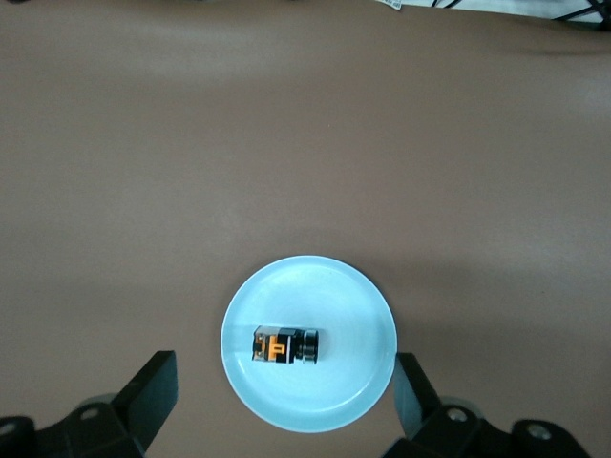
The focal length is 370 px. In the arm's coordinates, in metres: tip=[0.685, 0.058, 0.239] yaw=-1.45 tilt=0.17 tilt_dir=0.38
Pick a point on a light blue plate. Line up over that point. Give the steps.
Light blue plate: at (300, 291)
Going straight down, the gripper lands at: (310, 306)
Gap right in the picture ~ -0.010 m
Gap up in the picture ~ 0.016 m
Picture right, in the arm's axes = (cos(yaw), sin(yaw)) = (cos(-1.45), sin(-1.45)) = (0.121, -0.993)
Picture up, in the arm's axes = (-sin(yaw), cos(yaw)) = (0.993, 0.121)
Move = gap right * picture right + gap up * picture up = -0.010 * (0.121, -0.993) + 0.016 * (0.993, 0.121) = (0.015, 0.012) m
New position = tip + move = (0.685, 0.058) + (0.015, 0.012) = (0.700, 0.070) m
Distance to move = sqrt(0.015**2 + 0.012**2) = 0.019 m
Lined up already (within 0.02 m)? 0.019 < 0.02, so yes
